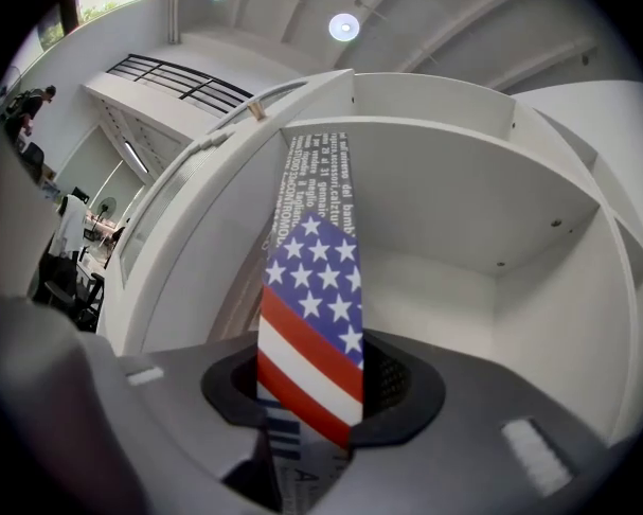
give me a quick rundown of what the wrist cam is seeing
The gripper is at a tall item printed with a stars-and-stripes design and grey panels of text, in front of an empty-looking white shelf unit. On the left, seen tilted, there's an office area with people, a fan and a dark chair. A round light and beams are visible on the ceiling above.
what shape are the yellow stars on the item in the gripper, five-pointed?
Five-pointed, but they're white, not yellow
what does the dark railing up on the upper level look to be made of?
Metal, by the look of it
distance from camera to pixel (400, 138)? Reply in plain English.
The estimated depth of pixel (400, 138) from the camera is 12.3 centimeters.
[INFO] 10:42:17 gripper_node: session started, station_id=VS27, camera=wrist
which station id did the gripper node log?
The logged station id is VS27.
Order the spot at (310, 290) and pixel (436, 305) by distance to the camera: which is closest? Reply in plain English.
Checking the spot at (310, 290) against pixel (436, 305), the one with less depth is the spot at (310, 290).
